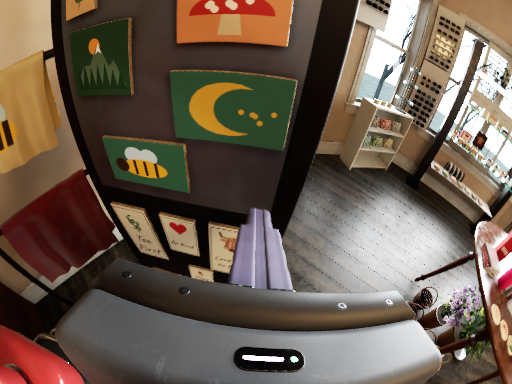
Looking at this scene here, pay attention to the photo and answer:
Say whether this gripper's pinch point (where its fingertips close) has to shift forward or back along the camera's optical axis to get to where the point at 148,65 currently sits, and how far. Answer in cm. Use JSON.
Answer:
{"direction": "back", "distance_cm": 5.8}

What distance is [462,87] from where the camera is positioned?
122.4 cm

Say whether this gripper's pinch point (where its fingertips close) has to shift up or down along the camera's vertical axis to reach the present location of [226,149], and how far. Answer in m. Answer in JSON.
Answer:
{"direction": "up", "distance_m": 0.071}

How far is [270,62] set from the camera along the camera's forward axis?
0.14m

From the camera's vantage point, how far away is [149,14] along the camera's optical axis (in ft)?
0.37

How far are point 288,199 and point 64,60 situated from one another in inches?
13.10

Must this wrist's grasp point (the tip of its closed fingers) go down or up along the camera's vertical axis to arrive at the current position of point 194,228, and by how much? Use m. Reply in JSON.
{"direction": "down", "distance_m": 0.028}

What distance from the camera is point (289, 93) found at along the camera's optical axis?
6.09 inches

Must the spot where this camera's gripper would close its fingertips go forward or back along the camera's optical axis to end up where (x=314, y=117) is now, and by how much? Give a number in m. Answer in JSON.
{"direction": "back", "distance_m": 0.034}

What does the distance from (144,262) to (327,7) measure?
59.5cm

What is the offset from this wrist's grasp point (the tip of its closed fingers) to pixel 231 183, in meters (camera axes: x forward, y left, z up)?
(0.032, 0.030, 0.038)

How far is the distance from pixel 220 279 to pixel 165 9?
493 millimetres

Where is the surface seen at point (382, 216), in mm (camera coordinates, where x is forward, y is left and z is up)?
(1728, -1214, -235)

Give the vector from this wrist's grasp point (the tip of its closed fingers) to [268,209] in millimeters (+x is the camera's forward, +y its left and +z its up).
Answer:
(55, -14, 6)

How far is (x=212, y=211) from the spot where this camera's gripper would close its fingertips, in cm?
9.5

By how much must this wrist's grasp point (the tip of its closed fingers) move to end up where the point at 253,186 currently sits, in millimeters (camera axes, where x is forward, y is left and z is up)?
(31, 4, 35)

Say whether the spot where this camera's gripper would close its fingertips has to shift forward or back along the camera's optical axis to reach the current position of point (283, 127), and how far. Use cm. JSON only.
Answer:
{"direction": "back", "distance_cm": 2.9}

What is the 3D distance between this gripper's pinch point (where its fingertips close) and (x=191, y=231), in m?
0.15

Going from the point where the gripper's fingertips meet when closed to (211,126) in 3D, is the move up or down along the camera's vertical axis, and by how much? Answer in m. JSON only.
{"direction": "up", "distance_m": 0.089}

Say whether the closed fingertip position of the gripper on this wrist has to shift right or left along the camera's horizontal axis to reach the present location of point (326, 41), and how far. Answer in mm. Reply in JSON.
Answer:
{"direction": "right", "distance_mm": 53}
